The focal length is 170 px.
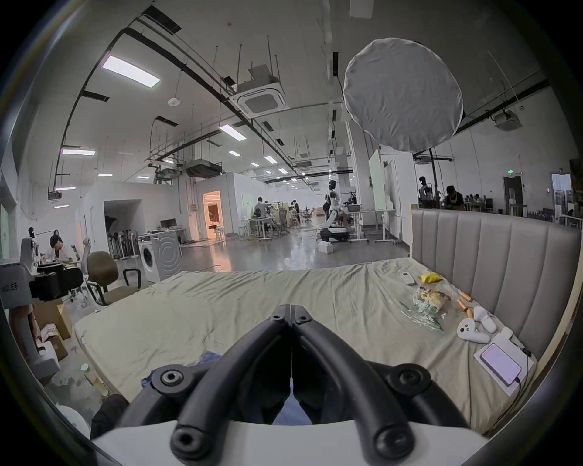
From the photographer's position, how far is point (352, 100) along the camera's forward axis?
0.944m

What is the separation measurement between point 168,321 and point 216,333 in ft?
0.946

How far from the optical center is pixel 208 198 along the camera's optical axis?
752.7 centimetres

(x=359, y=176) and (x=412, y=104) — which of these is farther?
(x=359, y=176)

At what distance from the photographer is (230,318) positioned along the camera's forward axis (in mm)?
656

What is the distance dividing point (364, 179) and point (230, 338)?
241.71 inches

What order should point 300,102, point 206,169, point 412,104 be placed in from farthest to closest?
point 206,169
point 300,102
point 412,104

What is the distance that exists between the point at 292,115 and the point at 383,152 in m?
4.070

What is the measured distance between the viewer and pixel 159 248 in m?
2.264

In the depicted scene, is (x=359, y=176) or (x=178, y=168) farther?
(x=178, y=168)

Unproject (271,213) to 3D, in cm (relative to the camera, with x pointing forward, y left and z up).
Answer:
(688.9, 79.9, 78.4)

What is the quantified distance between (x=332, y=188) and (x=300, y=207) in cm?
357.8

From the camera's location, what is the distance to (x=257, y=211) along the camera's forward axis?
664.8 cm

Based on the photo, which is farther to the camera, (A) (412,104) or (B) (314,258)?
(B) (314,258)

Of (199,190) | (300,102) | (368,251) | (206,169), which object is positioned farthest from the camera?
(199,190)

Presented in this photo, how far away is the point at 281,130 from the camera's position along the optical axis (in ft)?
24.027

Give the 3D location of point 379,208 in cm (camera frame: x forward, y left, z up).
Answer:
(388.8, -216.0, 60.8)

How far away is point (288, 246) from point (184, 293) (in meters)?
3.704

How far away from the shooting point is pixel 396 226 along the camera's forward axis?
3.437 metres

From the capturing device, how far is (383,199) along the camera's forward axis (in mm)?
3592

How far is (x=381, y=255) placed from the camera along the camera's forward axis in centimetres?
268.9

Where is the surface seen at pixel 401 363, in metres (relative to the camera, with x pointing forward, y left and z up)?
(0.314, -0.298, -0.352)

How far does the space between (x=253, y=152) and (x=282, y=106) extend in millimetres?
5038
